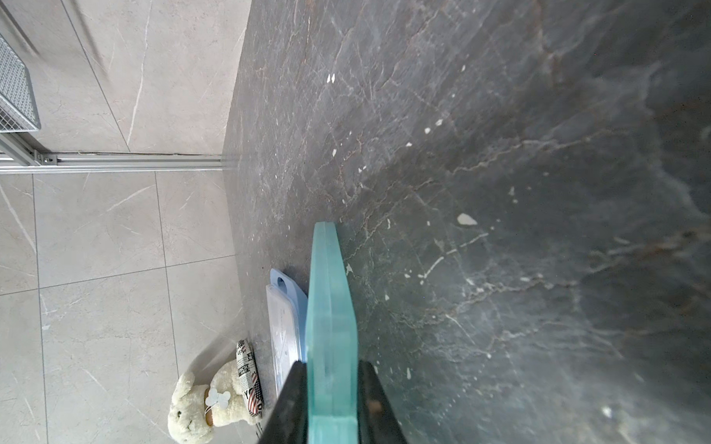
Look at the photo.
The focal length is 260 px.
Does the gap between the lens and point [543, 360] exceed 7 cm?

Yes.

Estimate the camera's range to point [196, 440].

Approximately 60 cm.

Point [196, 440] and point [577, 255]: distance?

Approximately 83 cm.

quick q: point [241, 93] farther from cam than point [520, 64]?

Yes.

